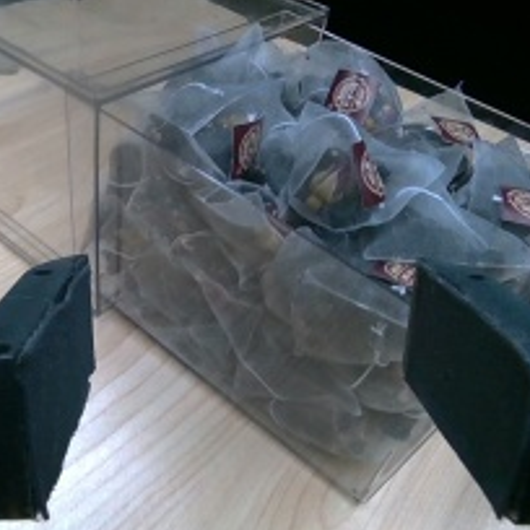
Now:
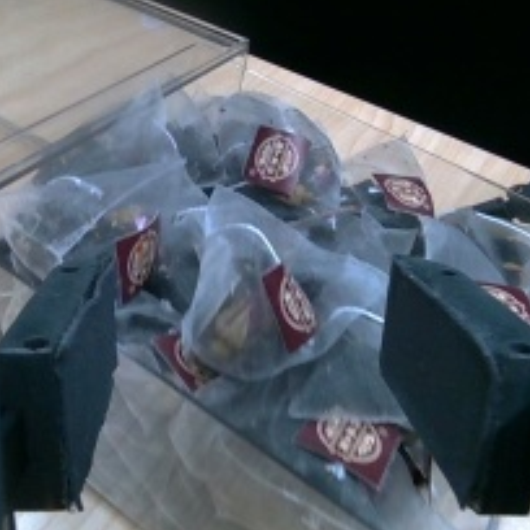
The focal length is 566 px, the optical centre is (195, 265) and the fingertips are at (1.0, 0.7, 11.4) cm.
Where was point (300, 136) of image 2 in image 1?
[372, 78]
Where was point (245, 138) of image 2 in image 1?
[324, 83]
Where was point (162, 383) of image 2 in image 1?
[268, 224]
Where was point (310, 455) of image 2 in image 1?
[379, 280]
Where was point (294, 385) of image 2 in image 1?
[365, 241]
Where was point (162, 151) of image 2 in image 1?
[262, 78]
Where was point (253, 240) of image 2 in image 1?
[342, 126]
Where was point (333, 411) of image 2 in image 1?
[397, 257]
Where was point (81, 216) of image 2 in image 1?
[204, 111]
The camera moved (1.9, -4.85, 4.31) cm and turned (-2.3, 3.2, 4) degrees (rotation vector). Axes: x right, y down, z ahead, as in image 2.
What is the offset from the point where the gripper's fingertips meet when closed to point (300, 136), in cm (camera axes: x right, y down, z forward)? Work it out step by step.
Same point in image 1: (372, 78)
Lens distortion: small
Without the rotation = (372, 78) rotated by (2.3, -3.2, -4) degrees = (326, 45)
Disparity in y = 45 - 136 = -91 px
Pixels from centre = 45 - 265 = -220 px
Depth = (focal length * move down - pixels from centre * move ahead) / disparity = (566 * (-4.85) - (-220) * 4.31) / (-91) = (-2745.1 - (-948.2)) / (-91) = -1796.9 / (-91) = 19.7 cm
Right of the camera = (x - centre x) * depth / focal length = (300 - 195) * 19.7 / 566 = 3.7 cm
Down from the camera = (y - centre y) * depth / focal length = (136 - 265) * 19.7 / 566 = -4.5 cm
Offset = (right, down, depth) - fingertips = (3.7, -4.5, 19.7) - (1.0, 0.7, 11.4) = (2.7, -5.2, 8.3) cm
Would closing now pinch that exact spot? no
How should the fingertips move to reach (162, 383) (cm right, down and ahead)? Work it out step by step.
Same point in image 1: (268, 224)
Lens distortion: small
Without the rotation = (268, 224) rotated by (2.3, -3.2, -4) degrees = (232, 197)
Disparity in y = 197 - 383 = -186 px
Pixels from centre = 197 - 265 = -68 px
Depth = (focal length * move down - pixels from centre * move ahead) / disparity = (566 * (-4.85) - (-68) * 4.31) / (-186) = (-2745.1 - (-293.08)) / (-186) = -2452.02 / (-186) = 13.2 cm
Right of the camera = (x - centre x) * depth / focal length = (162 - 195) * 13.2 / 566 = -0.8 cm
Down from the camera = (y - centre y) * depth / focal length = (383 - 265) * 13.2 / 566 = 2.8 cm
Offset = (right, down, depth) - fingertips = (-0.8, 2.8, 13.2) - (1.0, 0.7, 11.4) = (-1.8, 2.1, 1.8) cm
Would closing now pinch that exact spot? no
